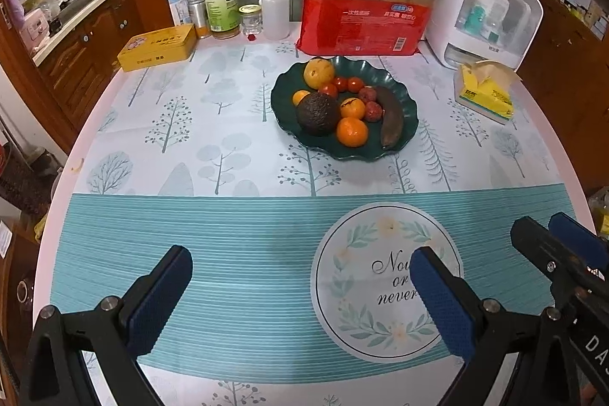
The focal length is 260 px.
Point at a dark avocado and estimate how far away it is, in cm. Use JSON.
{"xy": [316, 110], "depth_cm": 34.1}
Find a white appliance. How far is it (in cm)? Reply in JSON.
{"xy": [488, 17], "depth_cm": 41.9}
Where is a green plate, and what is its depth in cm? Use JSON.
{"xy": [291, 82], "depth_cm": 42.5}
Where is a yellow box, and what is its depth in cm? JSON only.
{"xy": [173, 43], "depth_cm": 46.0}
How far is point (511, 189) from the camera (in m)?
0.343
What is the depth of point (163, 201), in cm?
32.0
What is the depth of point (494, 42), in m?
0.411
